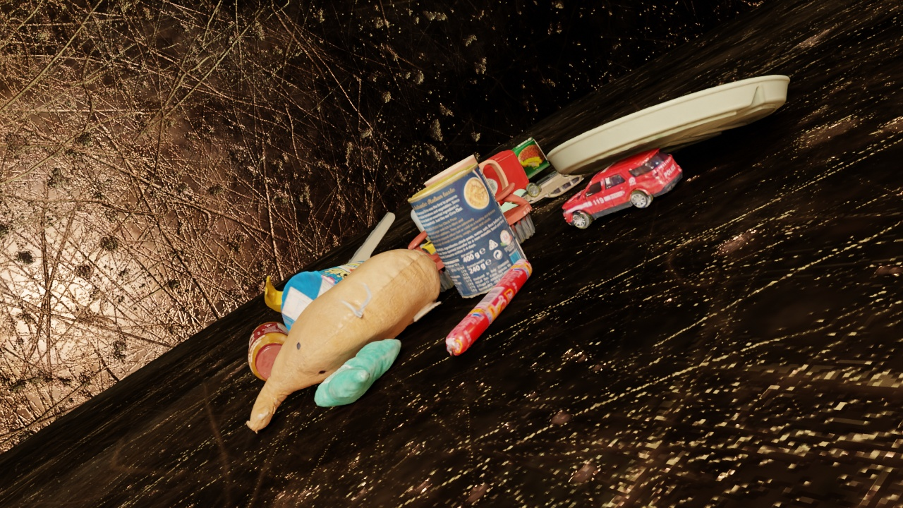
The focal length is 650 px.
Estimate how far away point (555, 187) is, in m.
0.876
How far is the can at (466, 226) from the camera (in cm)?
62.3
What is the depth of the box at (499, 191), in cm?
104.2
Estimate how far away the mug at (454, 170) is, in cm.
95.6
